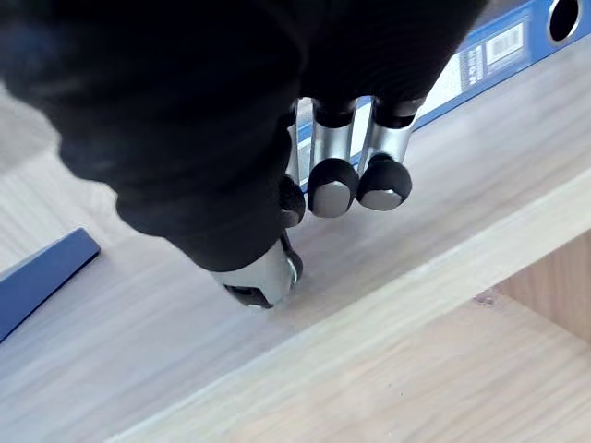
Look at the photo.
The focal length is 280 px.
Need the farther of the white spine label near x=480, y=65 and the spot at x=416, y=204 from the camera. the white spine label near x=480, y=65
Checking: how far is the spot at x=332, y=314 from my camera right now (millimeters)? ~107 millimeters
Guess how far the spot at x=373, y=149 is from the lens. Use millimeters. ~131 millimeters
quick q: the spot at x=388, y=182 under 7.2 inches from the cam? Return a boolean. true
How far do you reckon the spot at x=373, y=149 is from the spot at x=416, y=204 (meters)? ~0.035 meters
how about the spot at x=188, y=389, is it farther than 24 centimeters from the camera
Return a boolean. false
